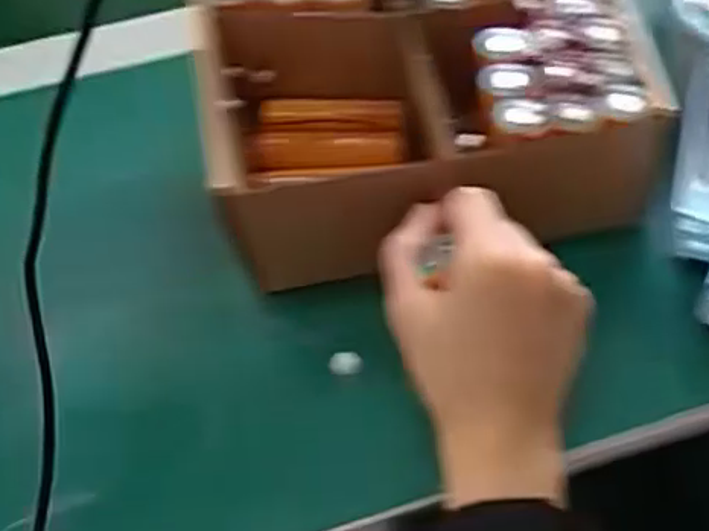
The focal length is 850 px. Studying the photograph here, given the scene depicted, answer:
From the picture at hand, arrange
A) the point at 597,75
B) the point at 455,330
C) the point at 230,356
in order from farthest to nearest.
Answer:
the point at 230,356 → the point at 597,75 → the point at 455,330

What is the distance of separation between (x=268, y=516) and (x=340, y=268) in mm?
116

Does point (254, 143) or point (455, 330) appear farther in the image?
point (254, 143)

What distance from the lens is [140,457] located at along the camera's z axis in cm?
37.9

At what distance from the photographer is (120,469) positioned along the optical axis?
14.87 inches

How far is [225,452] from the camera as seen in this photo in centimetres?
37.3

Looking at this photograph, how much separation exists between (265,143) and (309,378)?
123 mm

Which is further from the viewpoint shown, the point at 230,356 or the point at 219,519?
the point at 230,356

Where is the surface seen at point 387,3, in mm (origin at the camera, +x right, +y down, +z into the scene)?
(17, -121, 406)

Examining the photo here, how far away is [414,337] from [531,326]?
0.05m

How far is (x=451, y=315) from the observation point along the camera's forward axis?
12.80 inches

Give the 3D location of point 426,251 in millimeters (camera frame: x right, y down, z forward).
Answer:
(29, -5, 337)

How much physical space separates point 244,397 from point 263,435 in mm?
22

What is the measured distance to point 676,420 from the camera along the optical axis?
0.34 m

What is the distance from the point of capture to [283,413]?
37.9 cm

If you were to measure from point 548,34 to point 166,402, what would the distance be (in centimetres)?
23.8

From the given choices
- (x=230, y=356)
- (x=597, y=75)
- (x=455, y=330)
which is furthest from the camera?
(x=230, y=356)

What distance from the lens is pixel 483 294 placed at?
32.1 cm

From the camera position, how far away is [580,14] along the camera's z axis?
0.38 m

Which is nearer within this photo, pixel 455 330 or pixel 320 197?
pixel 455 330

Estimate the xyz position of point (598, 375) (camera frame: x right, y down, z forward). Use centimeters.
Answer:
(11.8, 5.3, 39.4)

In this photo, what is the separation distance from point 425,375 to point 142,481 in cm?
13.4

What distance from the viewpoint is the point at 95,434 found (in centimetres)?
38.9
